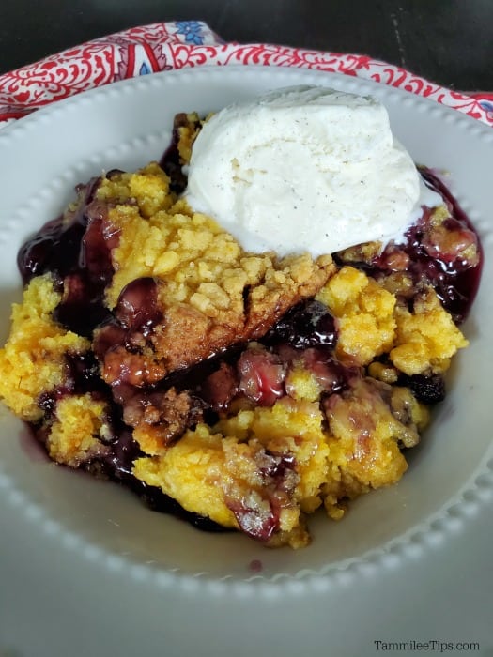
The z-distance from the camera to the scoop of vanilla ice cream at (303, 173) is 0.258 m.
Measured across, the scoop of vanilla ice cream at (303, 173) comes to 0.058 m.
